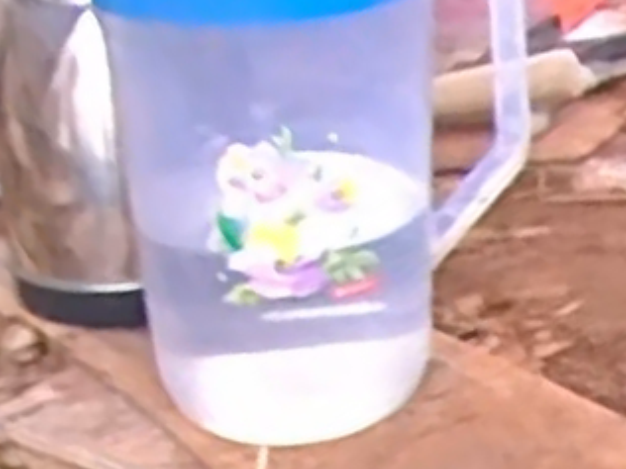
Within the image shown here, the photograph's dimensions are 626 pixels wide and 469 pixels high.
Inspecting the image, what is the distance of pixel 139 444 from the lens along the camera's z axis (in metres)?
0.628

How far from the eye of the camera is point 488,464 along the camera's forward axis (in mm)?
569

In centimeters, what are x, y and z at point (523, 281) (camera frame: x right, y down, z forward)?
(12.7, 2.9, 73.5)

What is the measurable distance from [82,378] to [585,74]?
45.5cm

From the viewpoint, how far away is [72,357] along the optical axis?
28.27 inches

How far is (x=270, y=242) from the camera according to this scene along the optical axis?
0.550m

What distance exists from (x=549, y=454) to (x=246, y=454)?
14.5 cm

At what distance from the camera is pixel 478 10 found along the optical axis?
106.1 centimetres

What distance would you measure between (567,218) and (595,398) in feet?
0.681

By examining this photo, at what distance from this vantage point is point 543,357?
0.665 m

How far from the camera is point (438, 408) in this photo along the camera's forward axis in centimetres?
62.0

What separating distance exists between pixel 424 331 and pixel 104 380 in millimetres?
177

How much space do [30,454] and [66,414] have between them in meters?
0.027

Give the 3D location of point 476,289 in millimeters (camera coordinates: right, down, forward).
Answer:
(98, 33, 734)

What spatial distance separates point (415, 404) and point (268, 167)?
162mm

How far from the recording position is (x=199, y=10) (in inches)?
19.53

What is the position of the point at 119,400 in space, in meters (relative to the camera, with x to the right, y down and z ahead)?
(-0.101, 0.088, 0.663)

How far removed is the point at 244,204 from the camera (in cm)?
54.4
